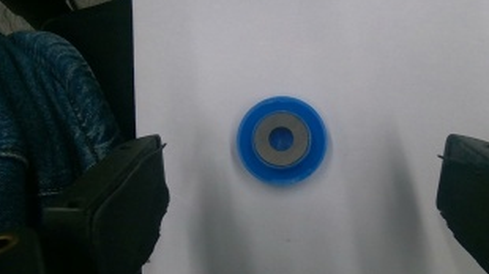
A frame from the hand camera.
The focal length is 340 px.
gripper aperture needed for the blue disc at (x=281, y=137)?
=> Roughly 28 millimeters
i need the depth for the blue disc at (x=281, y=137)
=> Roughly 110 millimeters
